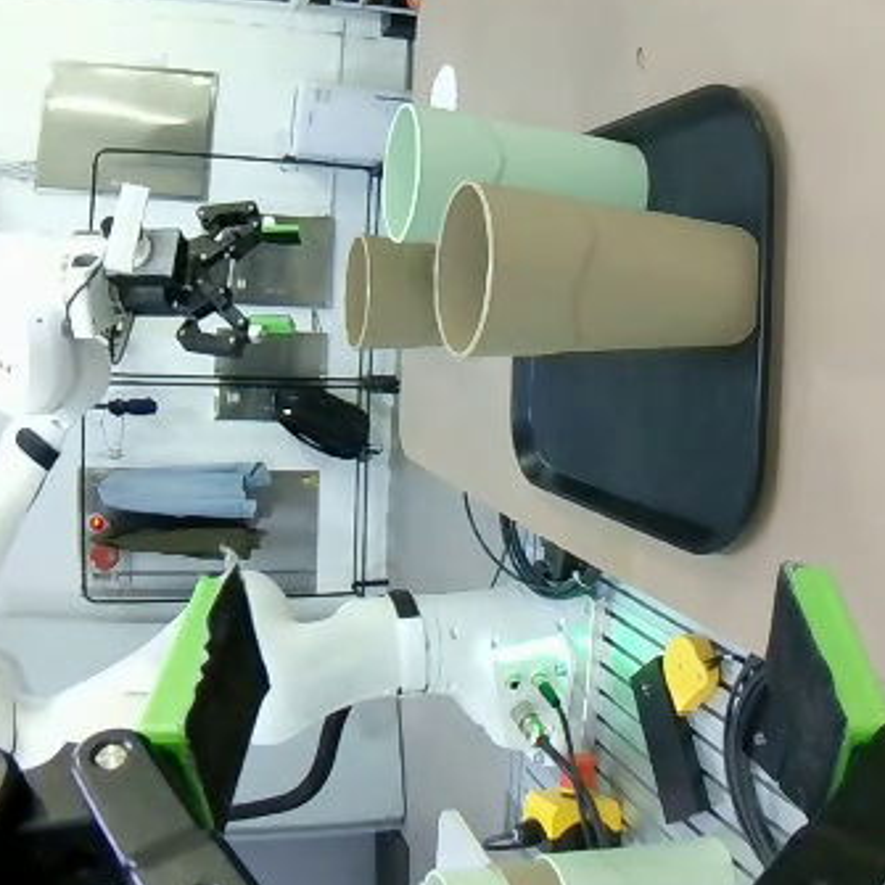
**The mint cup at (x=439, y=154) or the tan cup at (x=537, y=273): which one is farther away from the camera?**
I'd go with the mint cup.

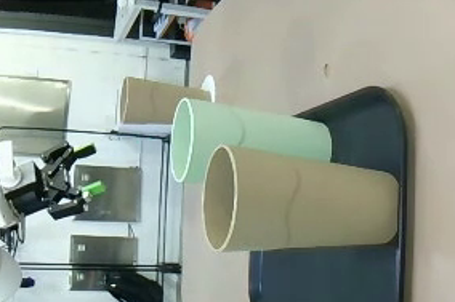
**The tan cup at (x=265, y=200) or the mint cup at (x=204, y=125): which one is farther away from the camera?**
I'd go with the mint cup.

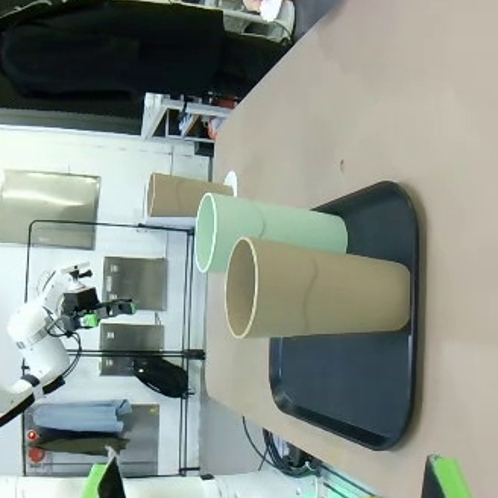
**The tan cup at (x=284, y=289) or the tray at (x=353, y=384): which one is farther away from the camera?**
I'd go with the tray.

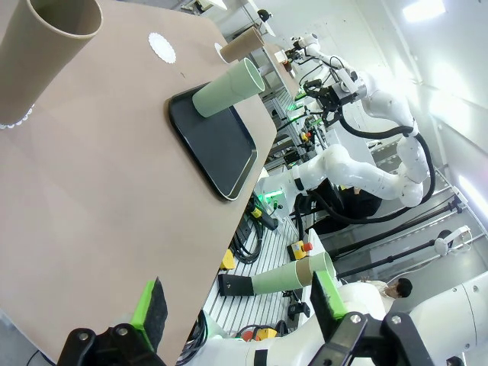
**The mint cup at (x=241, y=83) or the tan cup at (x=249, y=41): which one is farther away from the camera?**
I'd go with the tan cup.

